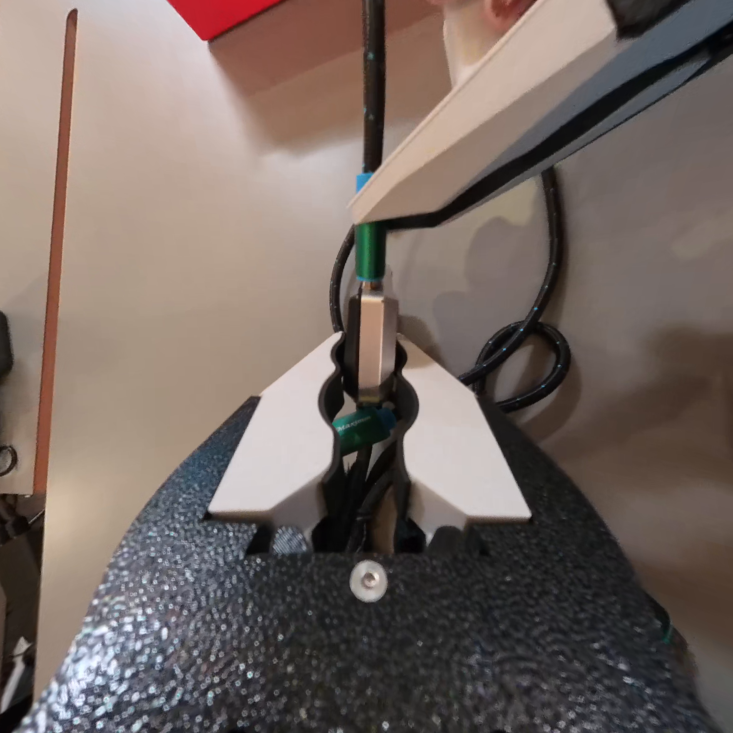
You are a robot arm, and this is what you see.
How far does point x=42, y=319 lie from the point of view of this shot?
~12.4 in

Kindly provide the distance between point x=683, y=657 and point x=258, y=75.
~17.6 in

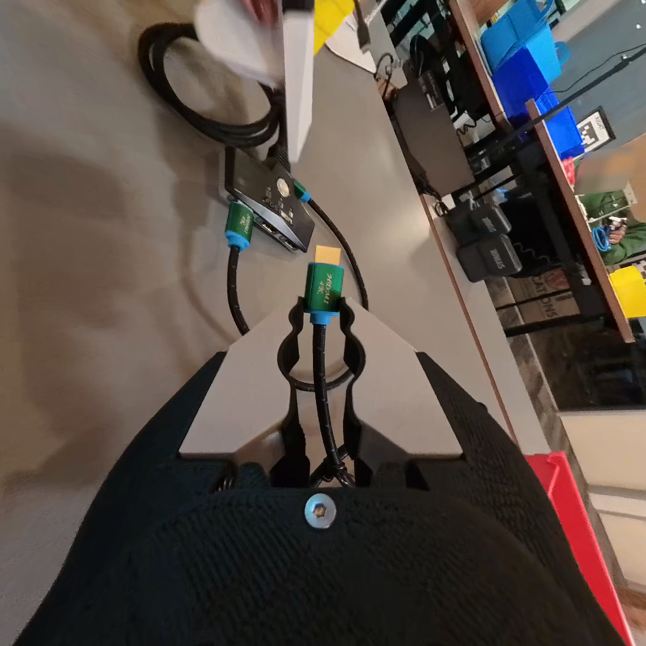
How far does point x=101, y=149 lie from the point of view of this shot?
~6.9 in

Kindly provide the distance between point x=178, y=320 and point x=511, y=41.
~91.8 in

